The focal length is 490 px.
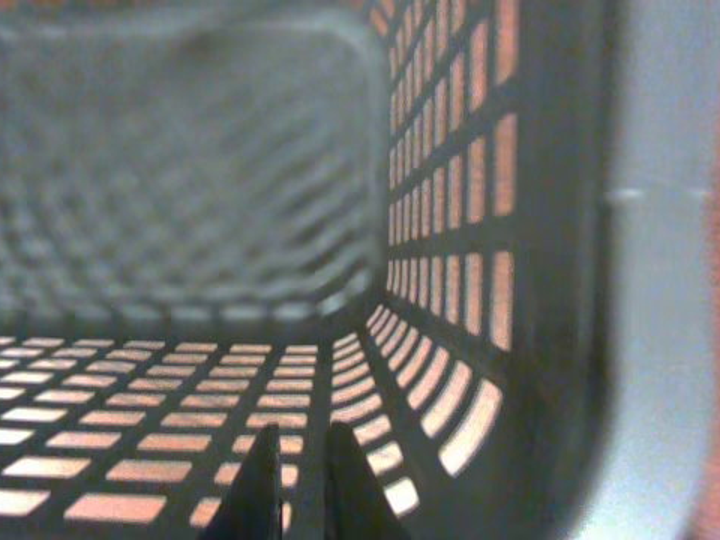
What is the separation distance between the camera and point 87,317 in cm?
33.5

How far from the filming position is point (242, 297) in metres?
0.34

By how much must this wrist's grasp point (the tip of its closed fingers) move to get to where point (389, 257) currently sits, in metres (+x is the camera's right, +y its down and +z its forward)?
(0.029, -0.043, 0.236)

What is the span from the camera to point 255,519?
0.205 ft

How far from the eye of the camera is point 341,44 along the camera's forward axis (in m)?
0.33

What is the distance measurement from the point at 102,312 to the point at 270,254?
0.13 metres

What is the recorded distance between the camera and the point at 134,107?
1.095 ft

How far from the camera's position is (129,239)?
13.19 inches

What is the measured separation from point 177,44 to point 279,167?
4.54 inches

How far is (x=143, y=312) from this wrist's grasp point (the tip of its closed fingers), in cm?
28.2

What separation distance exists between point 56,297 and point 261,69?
0.22 m

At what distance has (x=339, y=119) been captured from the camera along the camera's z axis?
336mm

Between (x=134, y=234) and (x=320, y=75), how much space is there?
17.3 centimetres

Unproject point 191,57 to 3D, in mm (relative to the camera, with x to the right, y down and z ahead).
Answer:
(-120, -151, 334)

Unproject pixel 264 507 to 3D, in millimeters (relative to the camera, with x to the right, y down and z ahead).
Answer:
(-13, 33, 67)

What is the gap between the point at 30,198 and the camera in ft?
1.09

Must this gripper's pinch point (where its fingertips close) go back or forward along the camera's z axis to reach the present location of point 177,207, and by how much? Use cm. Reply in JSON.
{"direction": "forward", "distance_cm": 24.1}

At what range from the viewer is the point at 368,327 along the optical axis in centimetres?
32.9

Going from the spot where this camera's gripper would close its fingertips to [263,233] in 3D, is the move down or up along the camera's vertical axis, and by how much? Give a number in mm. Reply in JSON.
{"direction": "up", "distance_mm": 60}

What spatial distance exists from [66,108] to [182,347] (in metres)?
0.19

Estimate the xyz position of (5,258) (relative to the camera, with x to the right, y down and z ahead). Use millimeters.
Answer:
(-262, -8, 333)

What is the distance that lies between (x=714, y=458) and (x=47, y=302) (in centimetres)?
49.5
